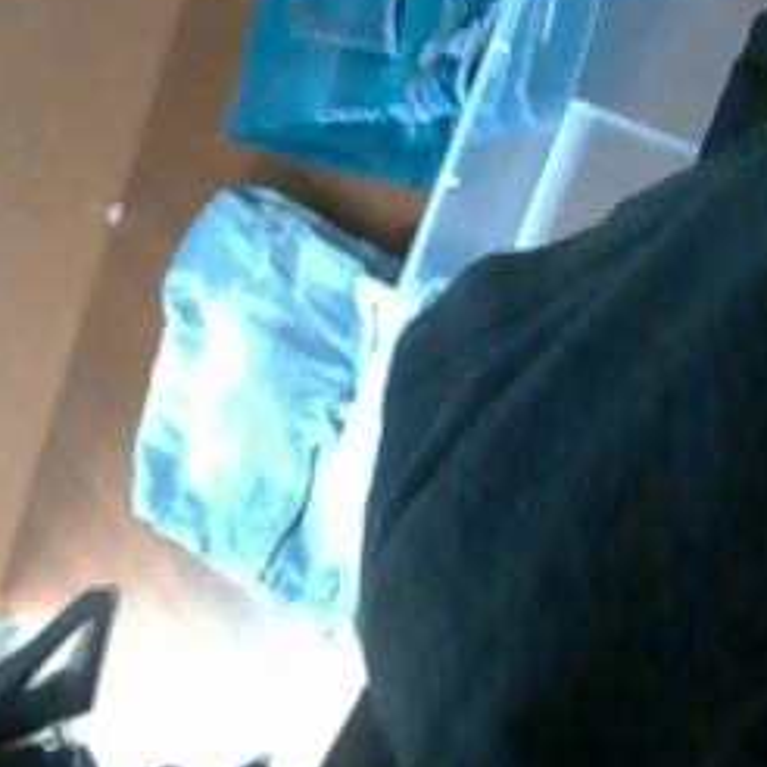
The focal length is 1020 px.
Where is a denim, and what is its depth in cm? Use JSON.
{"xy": [263, 319], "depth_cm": 63.7}
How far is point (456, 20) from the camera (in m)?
0.52
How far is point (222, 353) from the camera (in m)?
0.68
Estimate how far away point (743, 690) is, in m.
0.07
